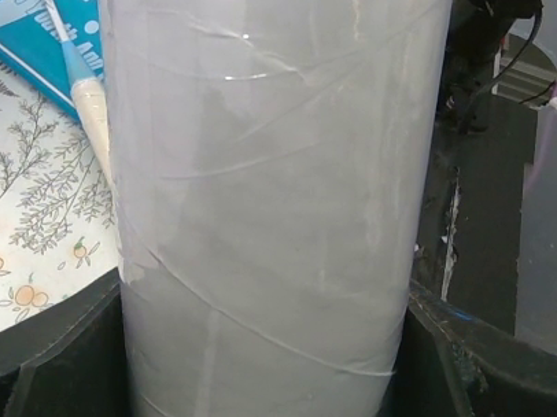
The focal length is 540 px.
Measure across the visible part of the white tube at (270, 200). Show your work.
Actual span ≈ 5.3 cm
Edge pixels: (117, 200), (419, 200)
Apparent span = 419 − 117 = 302 px
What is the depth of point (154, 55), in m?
0.078
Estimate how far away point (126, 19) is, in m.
0.080
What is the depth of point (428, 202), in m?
0.423
